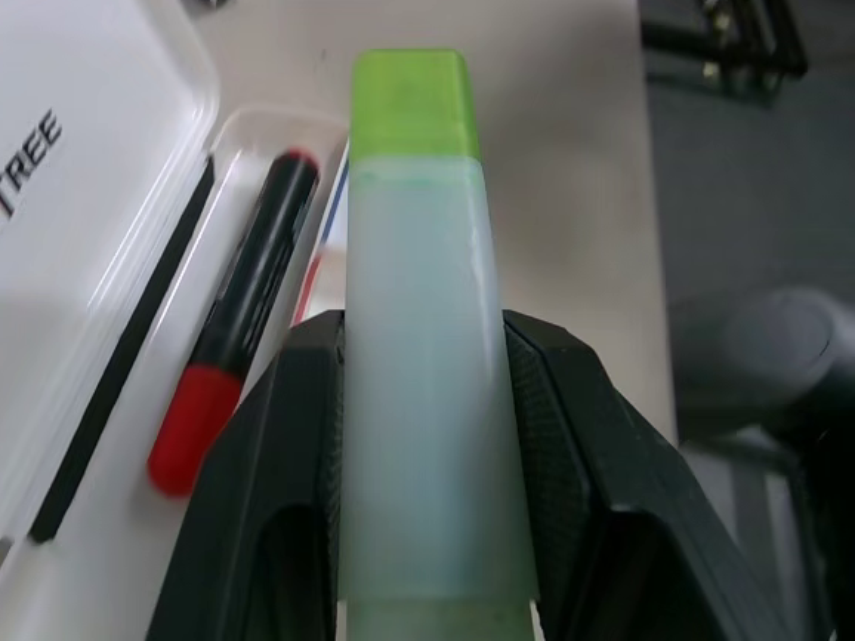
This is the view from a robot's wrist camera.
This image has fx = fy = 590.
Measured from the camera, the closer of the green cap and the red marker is the green cap.
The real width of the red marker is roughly 1.8cm.
